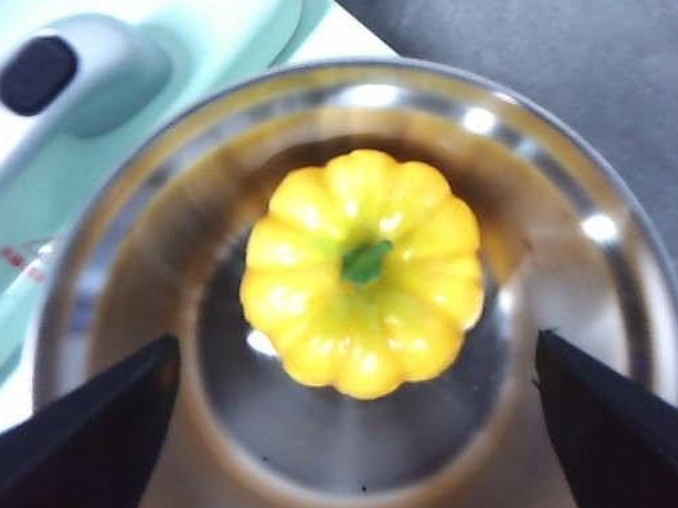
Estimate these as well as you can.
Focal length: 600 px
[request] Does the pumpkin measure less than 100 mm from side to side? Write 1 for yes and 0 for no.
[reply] 1
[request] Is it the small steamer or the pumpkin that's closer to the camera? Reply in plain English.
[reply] Closer: the small steamer
